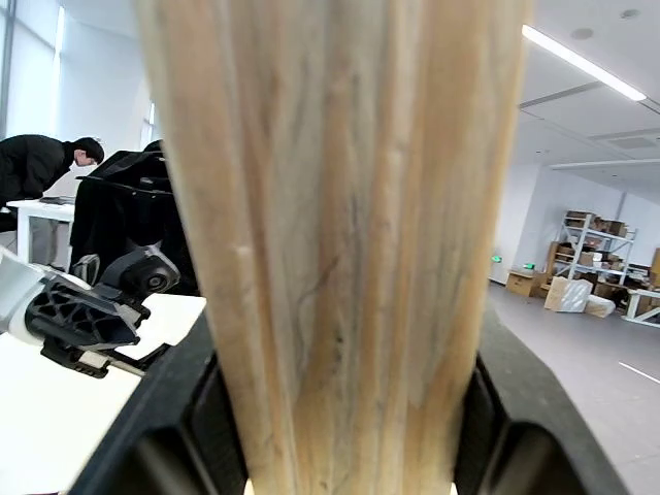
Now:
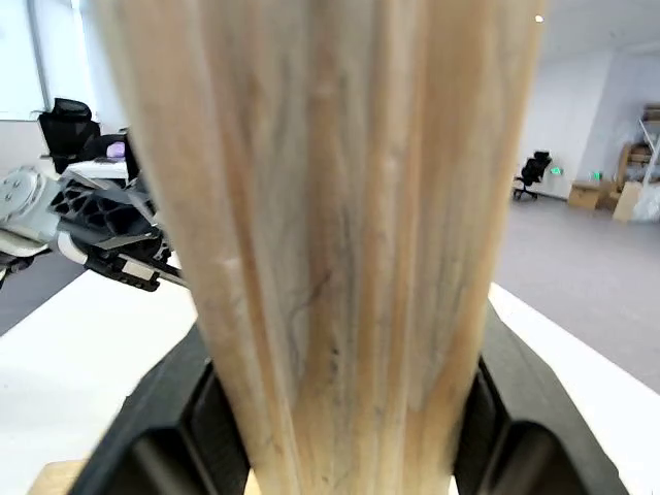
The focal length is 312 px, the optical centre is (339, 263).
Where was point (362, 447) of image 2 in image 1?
moved
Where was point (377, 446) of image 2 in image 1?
moved
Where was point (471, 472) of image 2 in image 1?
on the gripper
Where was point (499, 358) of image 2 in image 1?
on the gripper
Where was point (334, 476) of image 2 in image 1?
moved
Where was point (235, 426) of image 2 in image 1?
on the gripper
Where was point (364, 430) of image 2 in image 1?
moved
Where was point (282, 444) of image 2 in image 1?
moved
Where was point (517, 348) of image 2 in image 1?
on the gripper
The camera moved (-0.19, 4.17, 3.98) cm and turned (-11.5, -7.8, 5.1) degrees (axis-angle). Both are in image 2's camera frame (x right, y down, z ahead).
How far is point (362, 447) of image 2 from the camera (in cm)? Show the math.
In image 1: it moved, so can't triangulate
Estimated depth ≈ 6.2 cm
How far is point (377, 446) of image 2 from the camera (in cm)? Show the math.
In image 1: it moved, so can't triangulate
Estimated depth ≈ 6.2 cm
